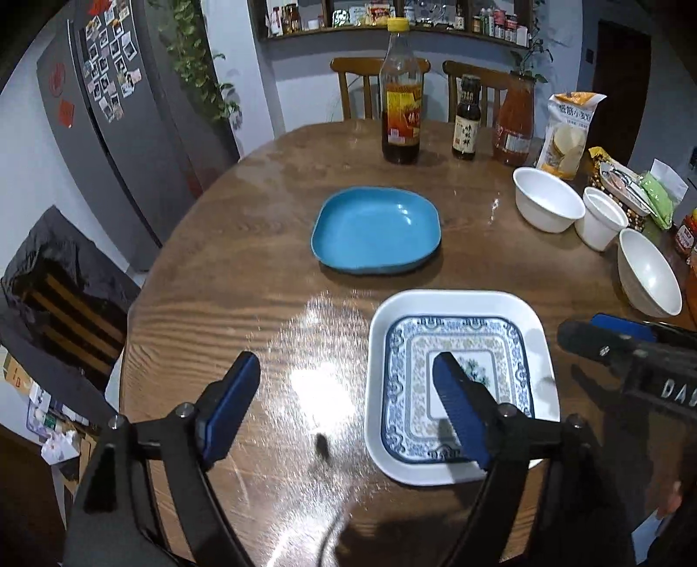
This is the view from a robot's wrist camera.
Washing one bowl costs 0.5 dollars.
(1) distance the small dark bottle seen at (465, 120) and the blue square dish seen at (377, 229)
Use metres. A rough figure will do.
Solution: 0.27 m
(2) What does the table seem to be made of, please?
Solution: The table seems to be made of wood with a glossy finish.
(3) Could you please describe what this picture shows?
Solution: Black gripper arms with blue pads reach over a wooden dining table that holds dishes, bowls, bottles and food packets, with chairs, a shelf and a grey fridge around it.
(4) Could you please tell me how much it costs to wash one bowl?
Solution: 0.5 dollars
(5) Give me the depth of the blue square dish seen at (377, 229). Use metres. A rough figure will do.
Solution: 0.30 m
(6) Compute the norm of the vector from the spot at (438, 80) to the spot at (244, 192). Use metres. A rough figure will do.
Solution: 1.27 m
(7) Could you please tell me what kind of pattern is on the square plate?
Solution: Blue ornamental floral pattern
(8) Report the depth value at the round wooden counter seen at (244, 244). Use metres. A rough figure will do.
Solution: 0.31 m
